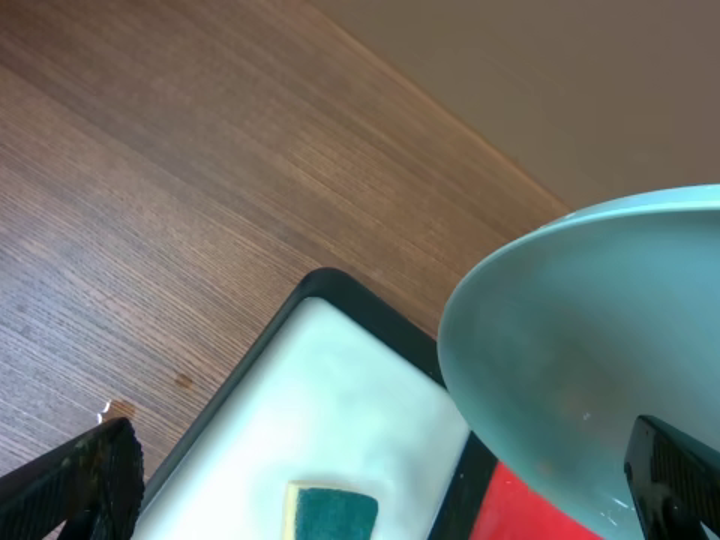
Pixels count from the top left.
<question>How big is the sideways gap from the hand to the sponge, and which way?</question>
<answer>left 1.2 inches</answer>
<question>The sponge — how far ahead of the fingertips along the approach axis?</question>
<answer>5.0 inches</answer>
